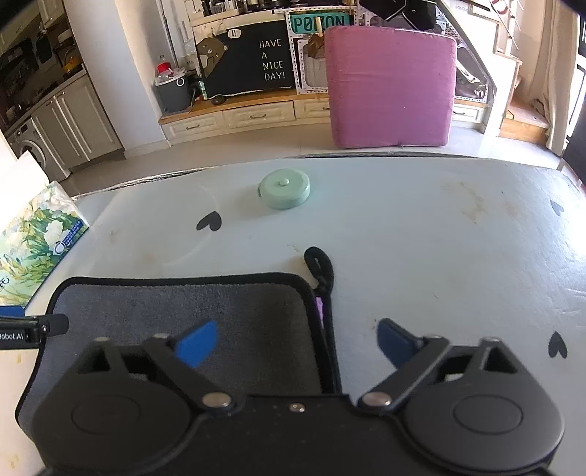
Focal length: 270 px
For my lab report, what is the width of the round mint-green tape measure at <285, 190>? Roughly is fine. 5 centimetres
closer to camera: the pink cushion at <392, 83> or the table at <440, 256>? the table
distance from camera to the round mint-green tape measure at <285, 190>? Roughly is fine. 26 centimetres
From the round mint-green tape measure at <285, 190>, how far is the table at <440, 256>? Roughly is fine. 15 centimetres
